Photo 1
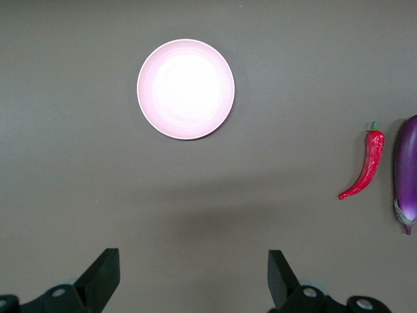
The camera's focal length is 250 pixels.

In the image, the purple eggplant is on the right.
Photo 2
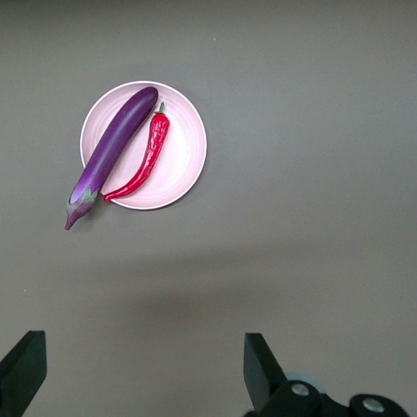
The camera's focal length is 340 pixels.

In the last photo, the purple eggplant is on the left.
